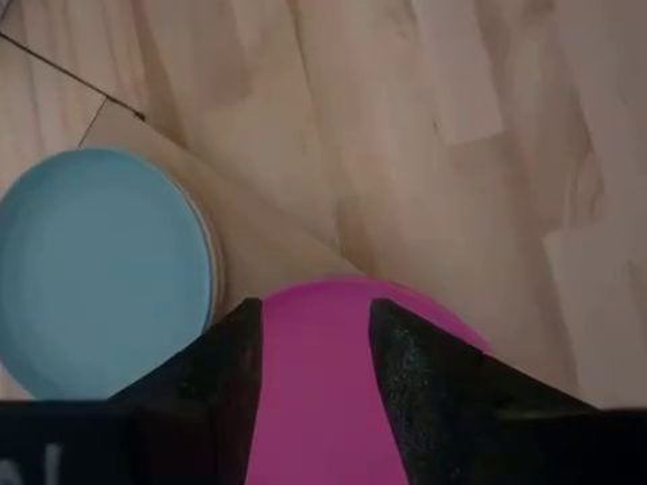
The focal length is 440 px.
distant one of pixel (204, 354), pixel (622, 334)	pixel (622, 334)
depth of pixel (574, 108) (inches)	12.9
depth at the magenta plate @ (314, 392) (inches)	10.3
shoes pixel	shoes not found
